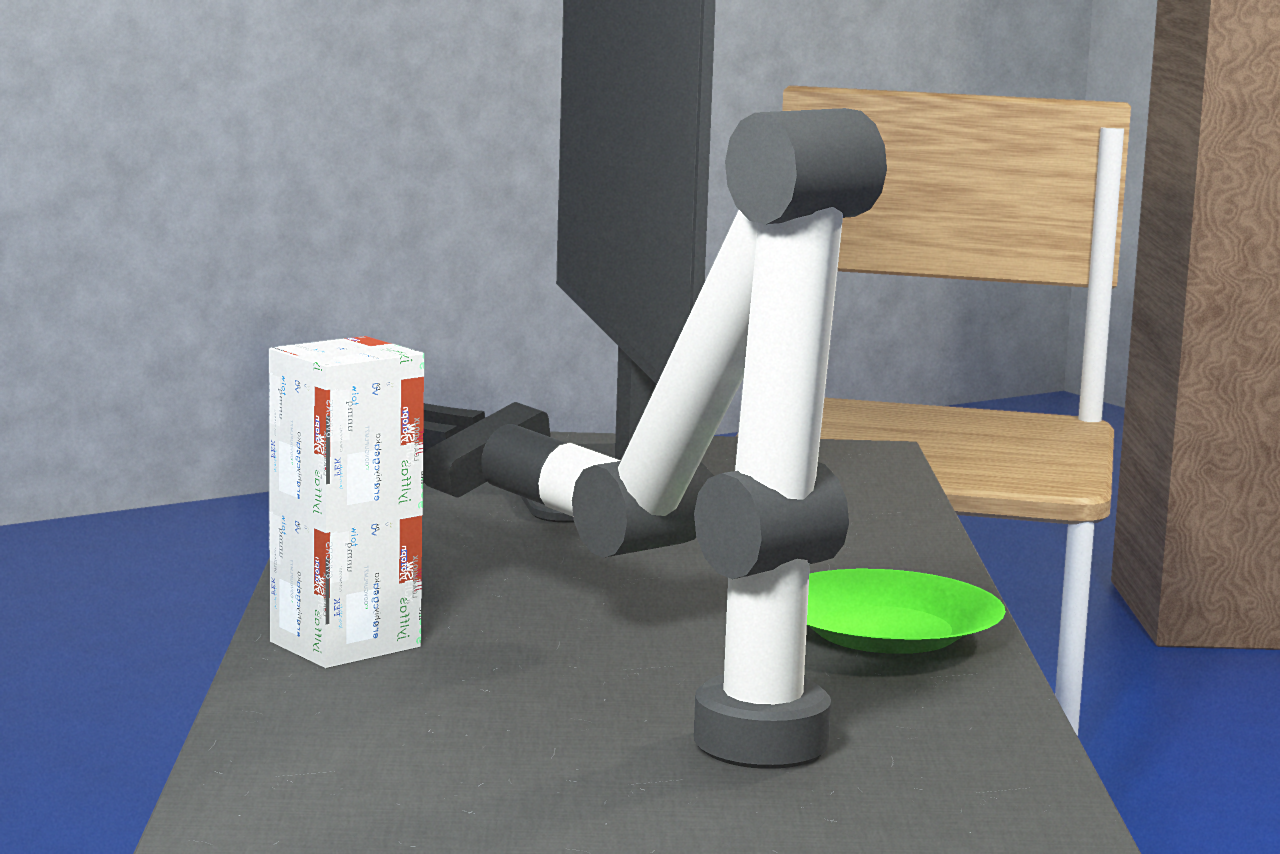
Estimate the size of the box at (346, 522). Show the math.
Actual span ≈ 21.0 cm
Endpoints: (346, 338), (346, 663)
Span in pixels = 663 - 338 = 325 px
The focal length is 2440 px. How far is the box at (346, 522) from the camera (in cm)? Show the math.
Depth = focal length · actual span / span in pixels = 2440 · 21.0 / 325 = 157.7 cm
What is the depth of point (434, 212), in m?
4.389
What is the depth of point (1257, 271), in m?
3.489
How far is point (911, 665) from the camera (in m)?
1.610
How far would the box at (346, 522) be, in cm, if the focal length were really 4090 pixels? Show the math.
Depth = focal length · actual span / span in pixels = 4090 · 21.0 / 325 = 264.3 cm
